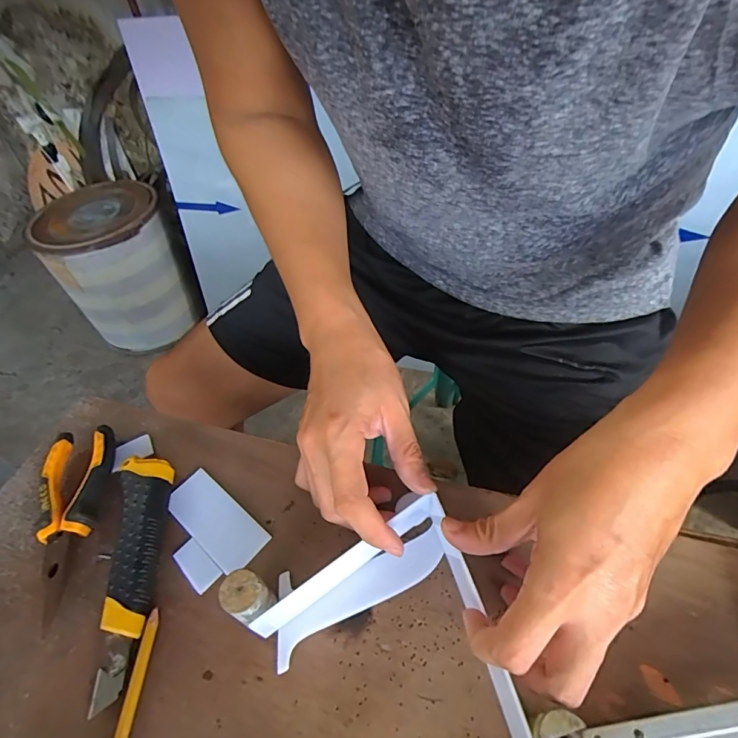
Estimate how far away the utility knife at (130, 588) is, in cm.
31.6
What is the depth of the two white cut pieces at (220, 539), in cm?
34.1
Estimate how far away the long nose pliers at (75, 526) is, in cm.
34.4
